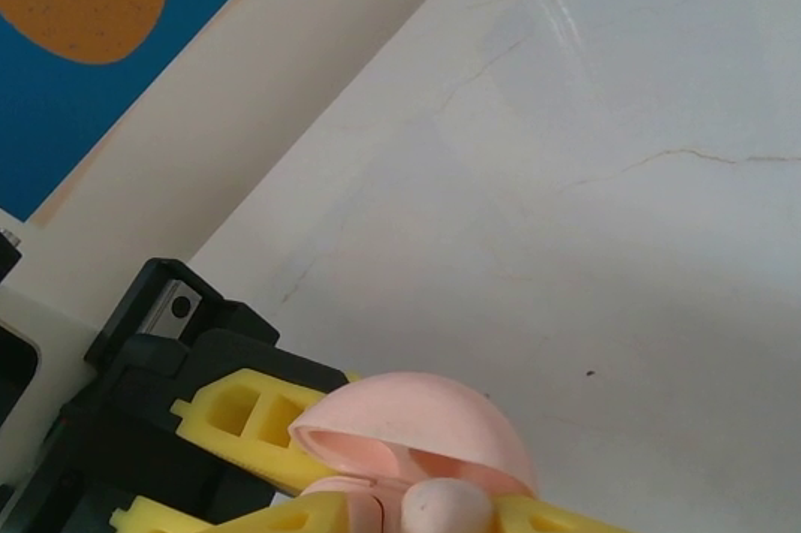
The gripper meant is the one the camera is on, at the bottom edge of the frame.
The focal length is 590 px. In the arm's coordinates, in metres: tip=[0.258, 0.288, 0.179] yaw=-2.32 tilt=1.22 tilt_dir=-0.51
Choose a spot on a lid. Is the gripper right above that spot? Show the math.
Lid: at (410, 428)
Going straight down, the gripper lands at: (418, 520)
Gap right in the picture ≈ 0.004 m
Gap up in the picture ≈ 0.012 m
Picture right, in the arm's axes = (cos(yaw), sin(yaw)) = (cos(-2.32), sin(-2.32)) = (-0.681, -0.732)
Picture up, in the arm's axes = (-sin(yaw), cos(yaw)) = (0.732, -0.681)
Move = gap right · picture right + gap up · picture up = 0.004 · (-0.681, -0.732) + 0.012 · (0.732, -0.681) = (0.006, -0.011) m
Target = tip + move = (0.258, 0.288) + (0.006, -0.011) = (0.264, 0.277) m
Distance to move = √(0.006² + (-0.011)²) = 0.013 m
Lined up (within 0.02 m)? 0.013 < 0.02, so yes
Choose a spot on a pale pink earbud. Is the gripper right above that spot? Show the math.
Pale pink earbud: at (445, 512)
Going straight down, the gripper lands at: (418, 520)
Gap right in the picture ≈ 0.010 m
Gap up in the picture ≈ -0.004 m
Picture right, in the arm's axes = (cos(yaw), sin(yaw)) = (cos(-2.32), sin(-2.32)) = (-0.681, -0.732)
Picture up, in the arm's axes = (-sin(yaw), cos(yaw)) = (0.732, -0.681)
Move = gap right · picture right + gap up · picture up = 0.010 · (-0.681, -0.732) + (-0.004) · (0.732, -0.681) = (-0.010, -0.005) m
Target = tip + move = (0.258, 0.288) + (-0.010, -0.005) = (0.248, 0.283) m
Distance to move = √((-0.010)² + (-0.005)²) = 0.011 m
Lined up (within 0.02 m)? 0.011 < 0.02, so yes
